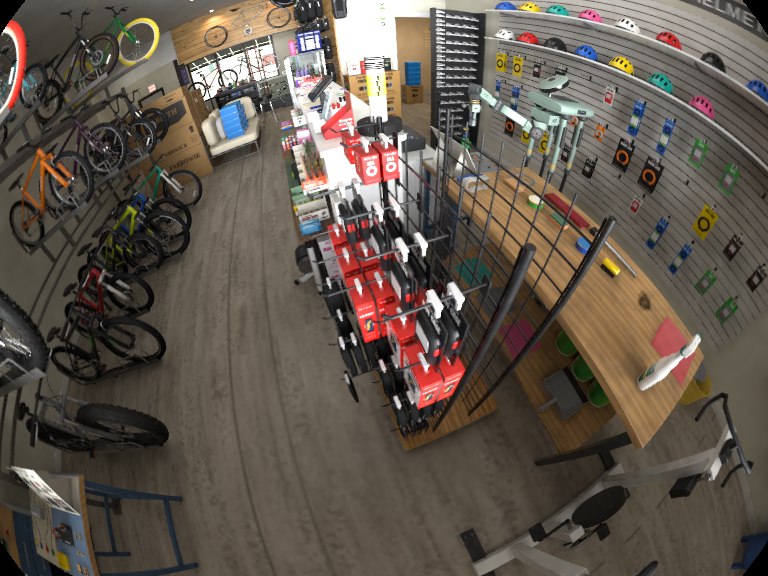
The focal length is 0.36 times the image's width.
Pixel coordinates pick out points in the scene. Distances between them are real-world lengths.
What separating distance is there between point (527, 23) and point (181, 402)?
479.1cm

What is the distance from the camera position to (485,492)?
1169 mm

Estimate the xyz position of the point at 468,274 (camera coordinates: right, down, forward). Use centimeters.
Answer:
(54.2, -8.7, 172.1)

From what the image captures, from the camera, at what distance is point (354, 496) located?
121.8 cm

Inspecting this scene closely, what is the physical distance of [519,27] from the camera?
182.6 centimetres

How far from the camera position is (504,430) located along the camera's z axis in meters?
1.384

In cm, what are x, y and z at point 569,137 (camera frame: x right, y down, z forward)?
(189.6, -153.8, 209.5)

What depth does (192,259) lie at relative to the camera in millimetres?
2535

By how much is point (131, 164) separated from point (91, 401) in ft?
9.014

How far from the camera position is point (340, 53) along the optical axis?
2.876 m

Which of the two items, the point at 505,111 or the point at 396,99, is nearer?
the point at 505,111

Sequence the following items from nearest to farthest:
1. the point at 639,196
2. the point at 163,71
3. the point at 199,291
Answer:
the point at 639,196
the point at 199,291
the point at 163,71

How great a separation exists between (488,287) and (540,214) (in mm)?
1030

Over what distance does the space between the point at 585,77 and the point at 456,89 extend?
6.400 feet

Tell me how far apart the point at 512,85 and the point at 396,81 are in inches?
64.84

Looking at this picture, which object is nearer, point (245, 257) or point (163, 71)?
point (245, 257)

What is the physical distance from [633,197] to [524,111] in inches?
63.95

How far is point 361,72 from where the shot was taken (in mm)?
3016

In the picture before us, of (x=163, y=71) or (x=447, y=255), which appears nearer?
(x=447, y=255)

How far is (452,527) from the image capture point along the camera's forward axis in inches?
41.86

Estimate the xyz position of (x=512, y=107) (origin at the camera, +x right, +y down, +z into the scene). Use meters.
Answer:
(1.505, -2.115, 2.525)

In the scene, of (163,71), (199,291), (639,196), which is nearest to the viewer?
(639,196)

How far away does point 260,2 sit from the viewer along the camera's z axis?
3.819 m
